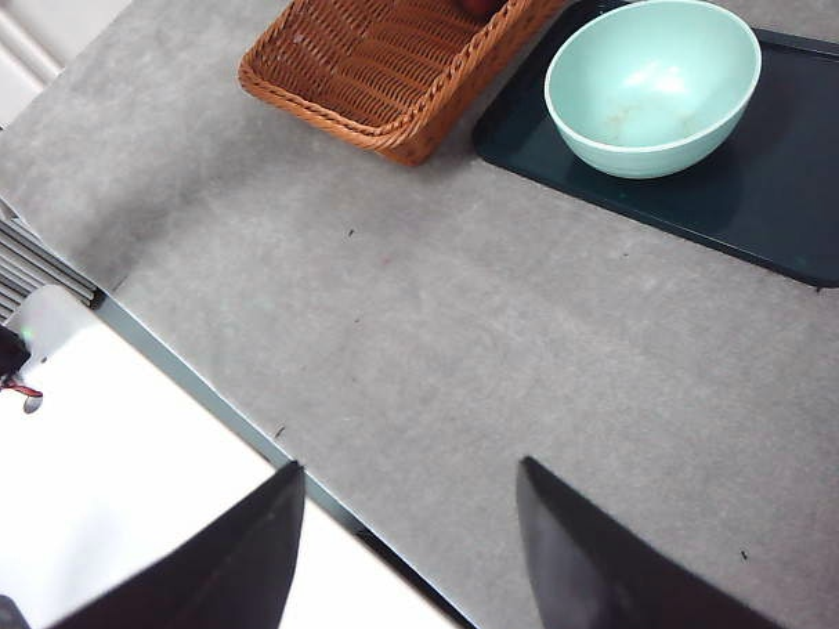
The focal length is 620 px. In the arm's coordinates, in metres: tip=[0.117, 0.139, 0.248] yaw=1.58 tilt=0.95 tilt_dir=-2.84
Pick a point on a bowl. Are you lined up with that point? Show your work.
Bowl: pixel (650, 86)
Spot straight below the gripper: (577, 609)
Gap right in the picture ≈ 0.090 m
Gap up in the picture ≈ 0.317 m
Picture right, in the arm's axes = (cos(yaw), sin(yaw)) = (cos(1.58), sin(1.58)) = (-0.009, 1.000)
Picture up, in the arm's axes = (-sin(yaw), cos(yaw)) = (-1.000, -0.009)
Move = gap right × picture right + gap up × picture up = 0.090 × (-0.009, 1.000) + 0.317 × (-1.000, -0.009) = (-0.318, 0.087) m
New position = tip + move = (0.117, 0.139) + (-0.318, 0.087) = (-0.201, 0.226) m
Length of the move = √((-0.318)² + 0.087²) = 0.330 m
Lined up (within 0.02 m)? 0.330 ≥ 0.02, so no
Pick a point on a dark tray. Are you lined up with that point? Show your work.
Dark tray: pixel (760, 201)
Spot straight below the gripper: (577, 609)
Gap right in the picture ≈ 0.133 m
Gap up in the picture ≈ 0.217 m
Picture right, in the arm's axes = (cos(yaw), sin(yaw)) = (cos(1.58), sin(1.58)) = (-0.009, 1.000)
Picture up, in the arm's axes = (-sin(yaw), cos(yaw)) = (-1.000, -0.009)
Move = gap right × picture right + gap up × picture up = 0.133 × (-0.009, 1.000) + 0.217 × (-1.000, -0.009) = (-0.218, 0.131) m
New position = tip + move = (0.117, 0.139) + (-0.218, 0.131) = (-0.101, 0.270) m
Length of the move = √((-0.218)² + 0.131²) = 0.254 m
Lined up (within 0.02 m)? 0.254 ≥ 0.02, so no
